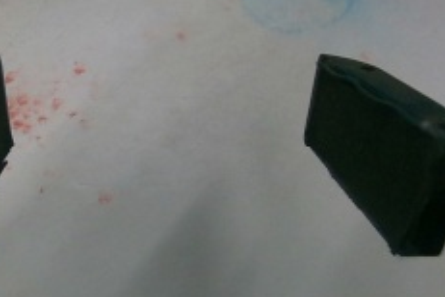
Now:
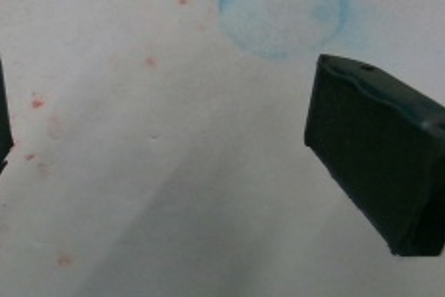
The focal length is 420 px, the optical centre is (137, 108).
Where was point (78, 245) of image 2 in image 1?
[115, 186]
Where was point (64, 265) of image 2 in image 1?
[103, 202]
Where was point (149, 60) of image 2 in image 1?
[179, 35]
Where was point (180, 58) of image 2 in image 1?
[206, 33]
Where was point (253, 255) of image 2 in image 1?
[272, 193]
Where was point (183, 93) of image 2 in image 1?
[210, 62]
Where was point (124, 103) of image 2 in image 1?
[157, 70]
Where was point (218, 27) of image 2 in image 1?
[240, 8]
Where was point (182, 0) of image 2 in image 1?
out of view
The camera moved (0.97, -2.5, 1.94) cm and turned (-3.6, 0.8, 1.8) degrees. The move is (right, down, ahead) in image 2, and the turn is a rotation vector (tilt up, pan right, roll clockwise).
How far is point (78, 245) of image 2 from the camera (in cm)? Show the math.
Match in image 1: (115, 186)
Lens distortion: small
With the camera's turn undone = (115, 186) rotated by (3.6, -0.8, -1.8) degrees = (111, 160)
Disparity in y = 160 - 245 = -85 px
Pixels from centre = 160 - 108 = 52 px
Depth = (focal length · move down - pixels from centre · move ahead) / disparity = (420 · (-2.5) - 52 · 1.94) / (-85) = (-1050 - 100.88) / (-85) = -1150.88 / (-85) = 13.5 cm
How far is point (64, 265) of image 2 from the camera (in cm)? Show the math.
Match in image 1: (103, 202)
Lens distortion: small
With the camera's turn undone = (103, 202) rotated by (3.6, -0.8, -1.8) degrees = (100, 176)
Disparity in y = 176 - 265 = -89 px
Pixels from centre = 176 - 108 = 68 px
Depth = (focal length · move down - pixels from centre · move ahead) / disparity = (420 · (-2.5) - 68 · 1.94) / (-89) = (-1050 - 131.92) / (-89) = -1181.92 / (-89) = 13.3 cm
